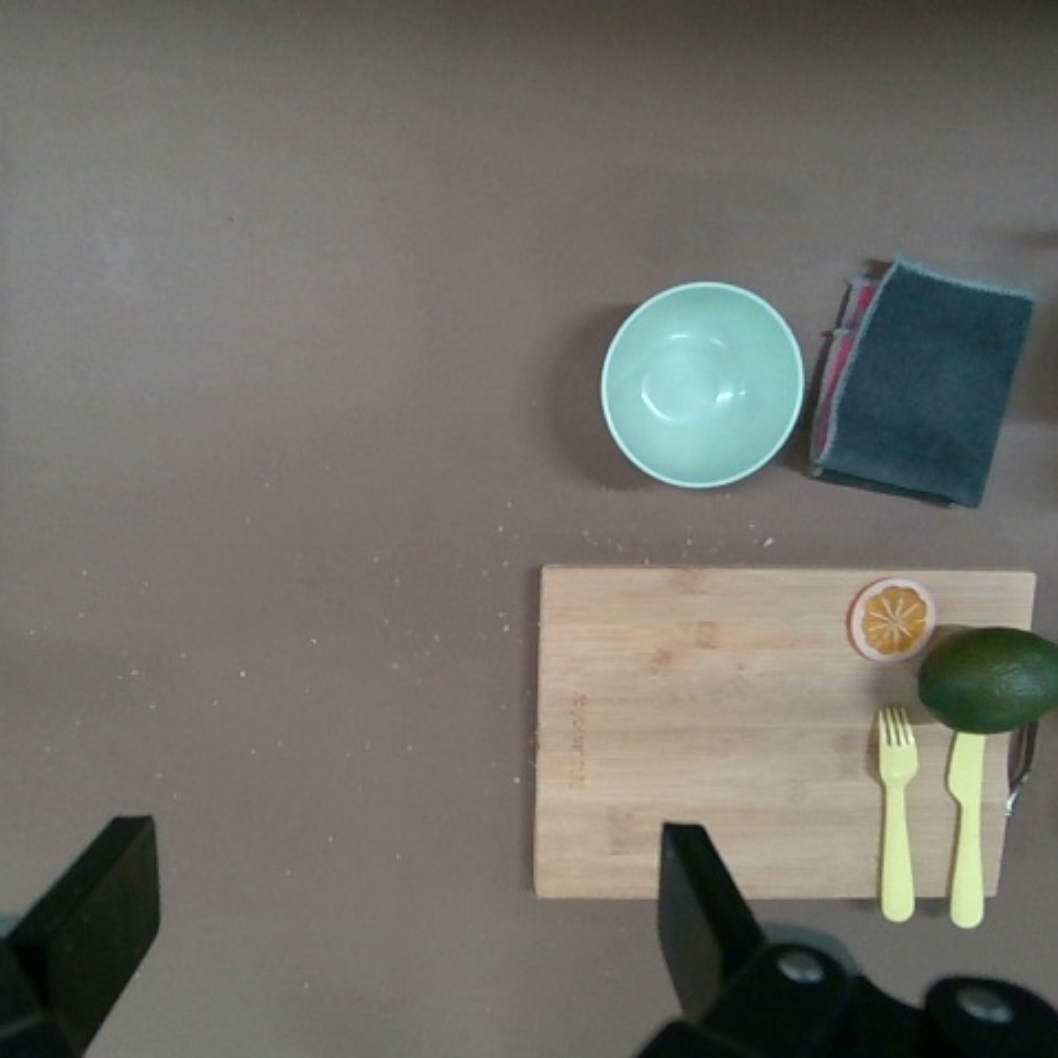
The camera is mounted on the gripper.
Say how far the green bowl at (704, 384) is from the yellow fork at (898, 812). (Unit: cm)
approx 32.3 centimeters

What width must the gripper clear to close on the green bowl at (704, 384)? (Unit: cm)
11.9 centimeters

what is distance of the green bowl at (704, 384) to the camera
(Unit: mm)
That's 537 millimeters.

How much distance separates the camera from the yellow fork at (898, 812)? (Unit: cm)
It's 58.0 centimeters away.

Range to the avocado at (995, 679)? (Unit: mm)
Close to 510 millimeters.

